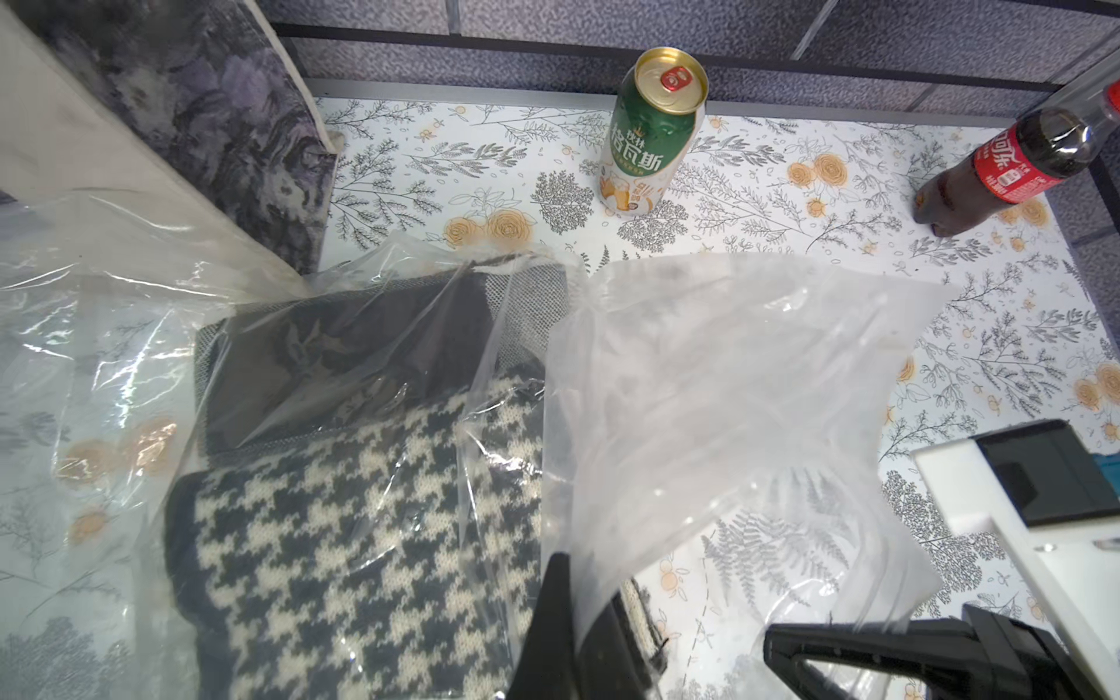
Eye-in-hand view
required jaw opening for the green can ... 62 mm
folded black-and-cream houndstooth scarf pixel ... 363,546
